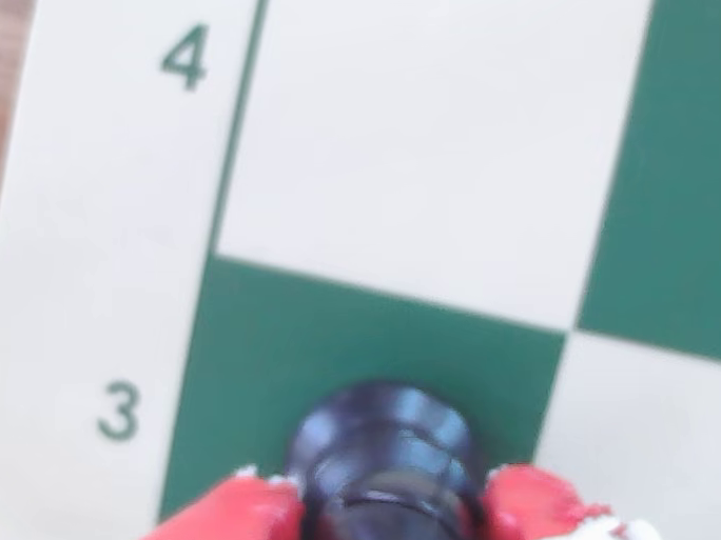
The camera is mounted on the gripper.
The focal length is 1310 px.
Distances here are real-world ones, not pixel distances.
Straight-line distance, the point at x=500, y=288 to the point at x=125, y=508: 4.6 centimetres.
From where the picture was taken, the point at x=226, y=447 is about 13.4 centimetres away.
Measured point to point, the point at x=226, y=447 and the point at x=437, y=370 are 2.3 centimetres apart.
